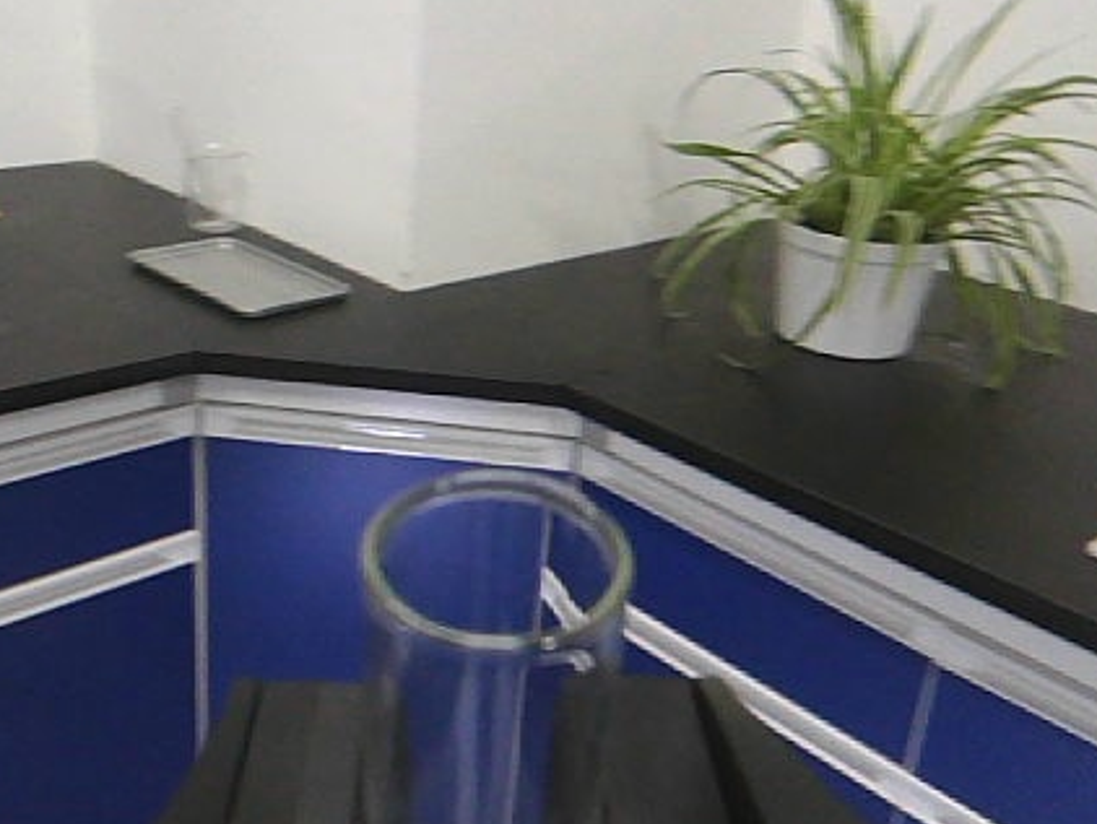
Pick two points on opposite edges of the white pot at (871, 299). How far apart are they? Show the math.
Physical size ≈ 14.1 cm
Edges: (779, 285), (921, 307)
Size in pixels = √((921 − 779)² + (307 − 285)²) = 144 px
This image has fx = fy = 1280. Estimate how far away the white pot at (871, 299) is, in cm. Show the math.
Depth = focal length × physical size / size in pixels = 1280 × 14.1 / 144 = 125.3 cm
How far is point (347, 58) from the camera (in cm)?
138.6
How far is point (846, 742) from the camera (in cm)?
108.5
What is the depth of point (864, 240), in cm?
114.7
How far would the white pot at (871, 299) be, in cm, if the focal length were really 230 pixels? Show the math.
Depth = focal length × physical size / size in pixels = 230 × 14.1 / 144 = 22.5 cm
